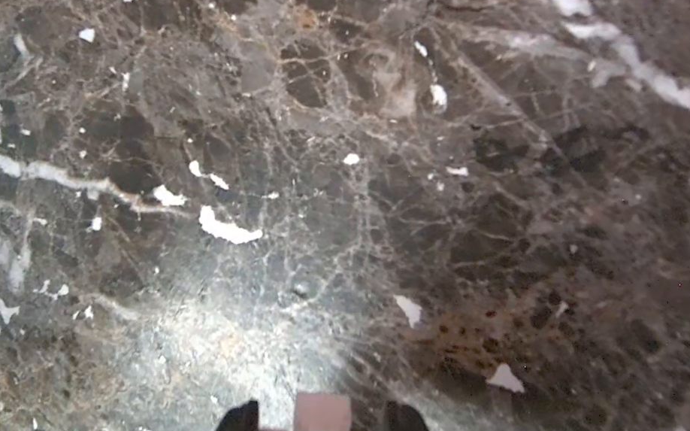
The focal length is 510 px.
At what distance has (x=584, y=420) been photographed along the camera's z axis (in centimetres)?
13.4

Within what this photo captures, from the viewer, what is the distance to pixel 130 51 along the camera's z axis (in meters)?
0.16

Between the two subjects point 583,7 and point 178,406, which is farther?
point 178,406

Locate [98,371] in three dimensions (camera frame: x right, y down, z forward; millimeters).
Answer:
(-81, 47, 168)

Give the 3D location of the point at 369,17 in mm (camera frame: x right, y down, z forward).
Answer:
(7, -53, 139)

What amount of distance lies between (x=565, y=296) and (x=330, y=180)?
66 millimetres

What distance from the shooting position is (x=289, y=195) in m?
0.15

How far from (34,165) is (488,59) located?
0.501 feet

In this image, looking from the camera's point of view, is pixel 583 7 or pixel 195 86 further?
pixel 195 86

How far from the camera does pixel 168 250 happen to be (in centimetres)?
15.9

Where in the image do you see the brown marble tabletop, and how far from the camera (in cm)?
[381, 70], 13.9 cm

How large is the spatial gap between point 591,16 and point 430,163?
0.05 meters

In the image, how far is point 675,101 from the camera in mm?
123

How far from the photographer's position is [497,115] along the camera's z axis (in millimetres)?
133

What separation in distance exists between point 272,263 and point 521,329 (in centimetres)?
6.9

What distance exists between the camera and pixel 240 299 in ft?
0.51

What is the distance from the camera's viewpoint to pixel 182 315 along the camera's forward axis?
15.9 centimetres
